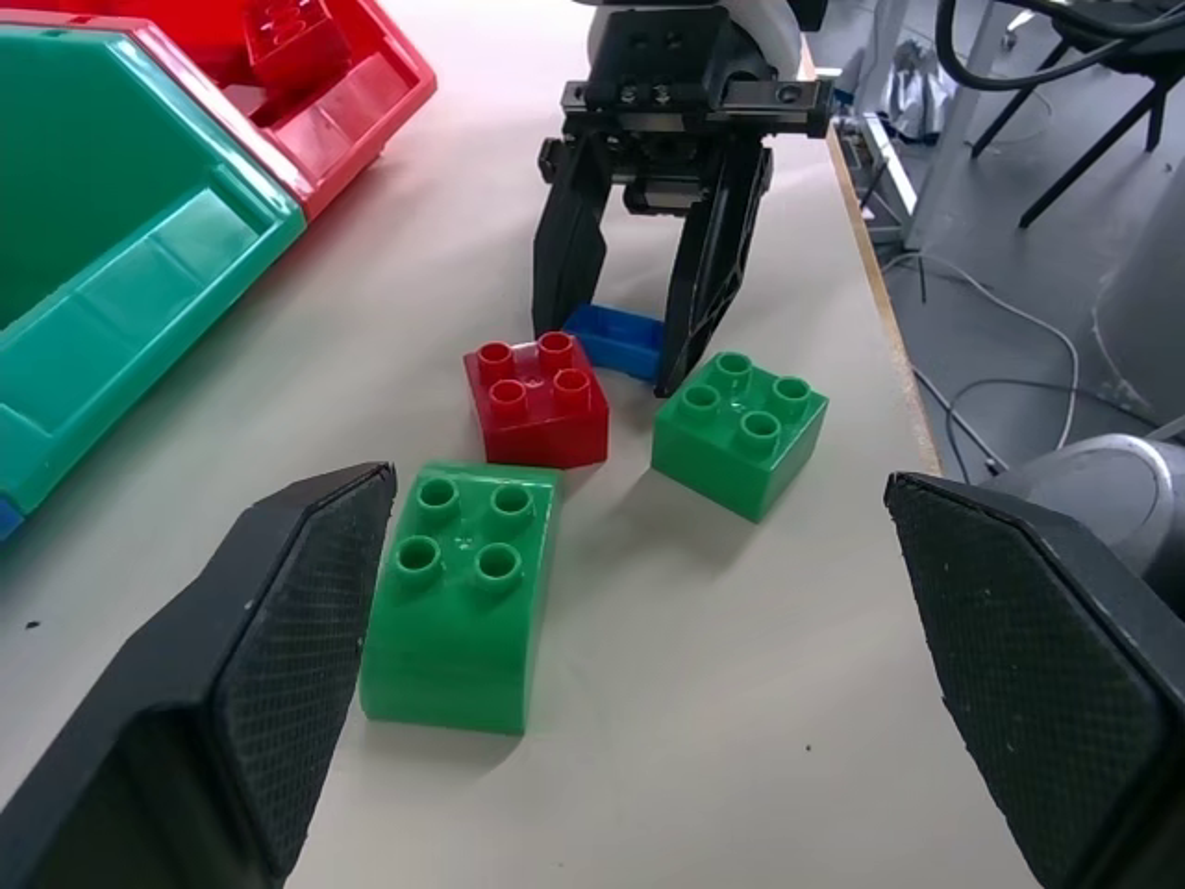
Input: Were the wrist camera rolled upside down about its lens axis, would the red block @ (541, 402) show up to the right or left of the green block @ (737, 430)?
Output: Right
Input: If the camera image is displayed rotated a half-turn, which side, left or right, would the red block @ (541, 402) be on relative to the green block @ (737, 430)?
Output: Right
